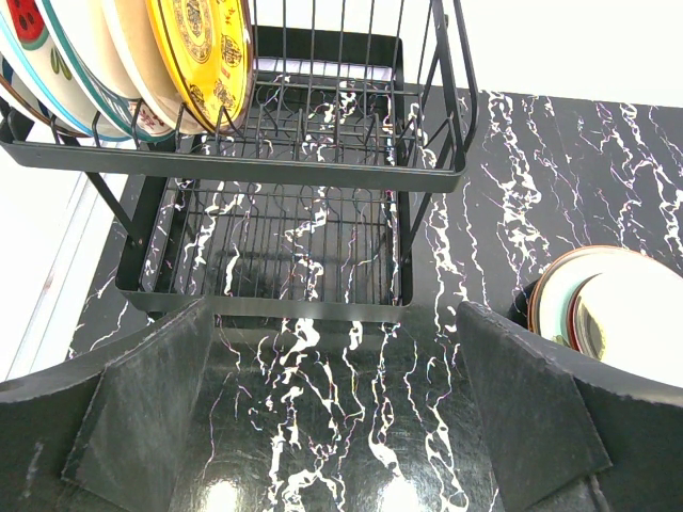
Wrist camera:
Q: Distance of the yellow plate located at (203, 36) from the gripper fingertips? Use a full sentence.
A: Right now, the yellow plate located at (203, 36) is 230mm from the gripper tips.
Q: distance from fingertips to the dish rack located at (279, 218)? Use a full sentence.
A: From the end effector fingertips to the dish rack located at (279, 218) it is 371mm.
